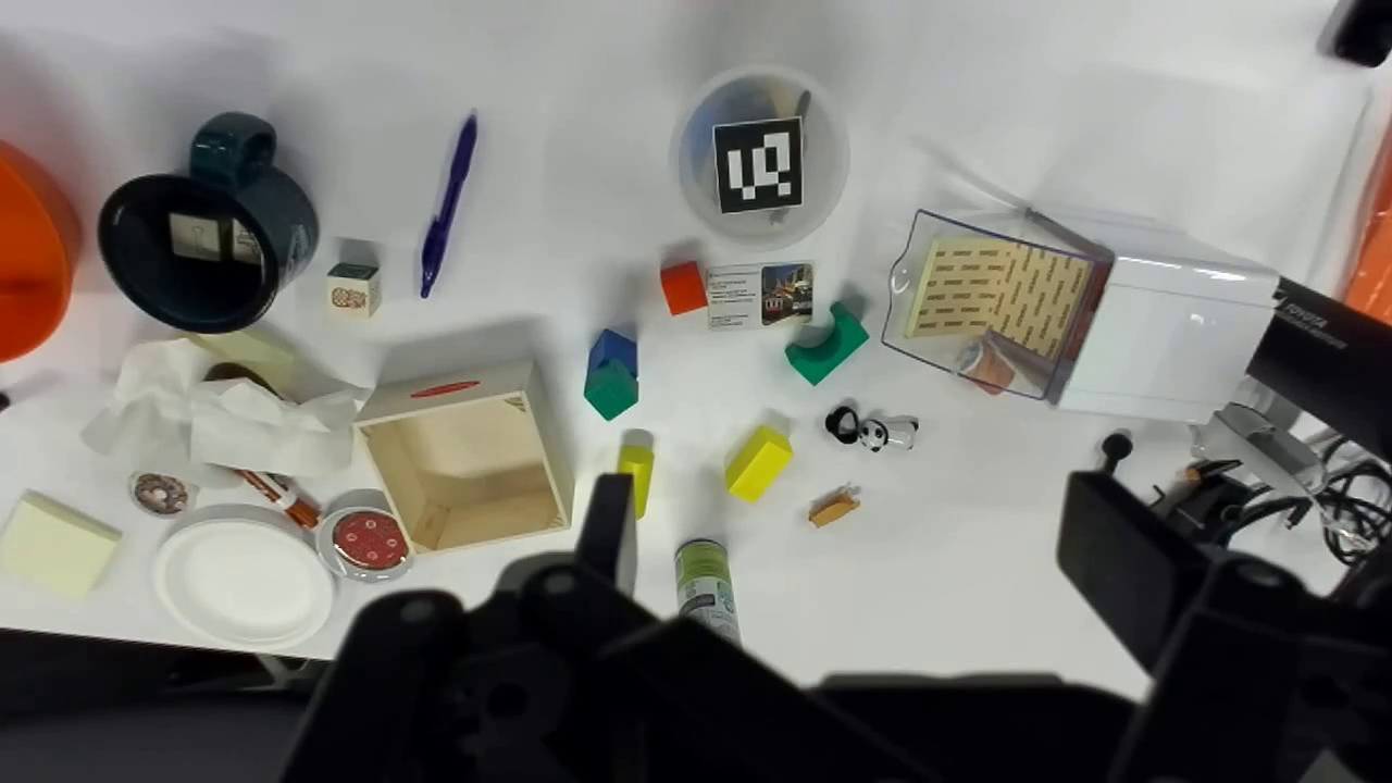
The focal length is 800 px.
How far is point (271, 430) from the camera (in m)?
0.63
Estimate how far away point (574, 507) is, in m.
0.71
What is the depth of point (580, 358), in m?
0.65
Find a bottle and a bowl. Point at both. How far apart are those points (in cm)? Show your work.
Bottle: at (706, 585), depth ≈ 67.5 cm
Bowl: at (32, 256), depth ≈ 57.5 cm
Gap in the image plane ≈ 55.1 cm
Depth gap = 67.5 - 57.5 = 10.0 cm
Straight-line distance = sqrt(gap in the image plane^2 + depth gap^2) = sqrt(55.1^2 + 10.0^2) = 56.0 cm
